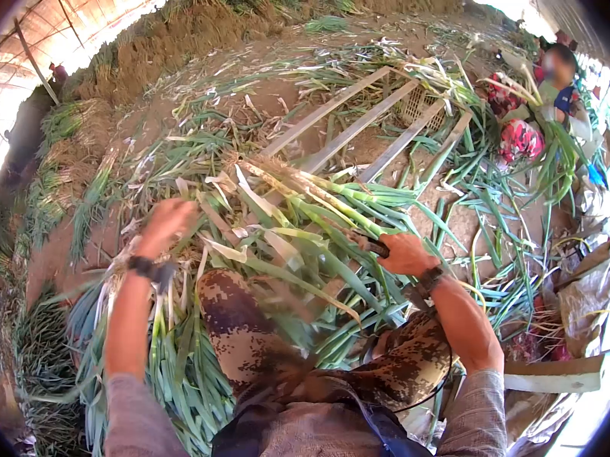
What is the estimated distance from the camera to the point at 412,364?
374 millimetres

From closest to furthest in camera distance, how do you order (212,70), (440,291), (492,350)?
(492,350)
(440,291)
(212,70)

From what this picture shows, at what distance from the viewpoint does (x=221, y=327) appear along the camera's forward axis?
436mm

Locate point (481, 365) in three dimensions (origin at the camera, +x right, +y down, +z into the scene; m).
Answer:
(0.274, 0.207, 0.235)

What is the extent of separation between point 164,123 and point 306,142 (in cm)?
113.6

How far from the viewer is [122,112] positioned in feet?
5.342

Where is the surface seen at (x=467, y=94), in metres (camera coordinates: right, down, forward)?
(0.982, -0.806, 0.977)

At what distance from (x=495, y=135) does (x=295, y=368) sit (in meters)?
1.606

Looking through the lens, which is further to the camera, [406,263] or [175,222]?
[406,263]

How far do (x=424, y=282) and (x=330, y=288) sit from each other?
0.956 ft

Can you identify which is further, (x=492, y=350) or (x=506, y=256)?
(x=506, y=256)

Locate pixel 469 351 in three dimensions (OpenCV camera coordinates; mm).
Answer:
(275, 201, 276)

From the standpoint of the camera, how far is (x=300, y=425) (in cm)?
23.7

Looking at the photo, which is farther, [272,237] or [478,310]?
[272,237]

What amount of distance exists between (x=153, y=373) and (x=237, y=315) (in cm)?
51.5

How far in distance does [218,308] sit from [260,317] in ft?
0.336

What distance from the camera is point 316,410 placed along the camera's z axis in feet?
0.926

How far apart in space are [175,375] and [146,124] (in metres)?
1.912

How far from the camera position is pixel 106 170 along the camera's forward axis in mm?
1301

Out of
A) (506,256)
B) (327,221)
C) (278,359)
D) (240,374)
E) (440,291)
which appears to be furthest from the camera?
(506,256)

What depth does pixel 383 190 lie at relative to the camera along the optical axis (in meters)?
0.697

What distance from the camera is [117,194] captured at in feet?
4.048

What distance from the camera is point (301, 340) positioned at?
81.3 cm
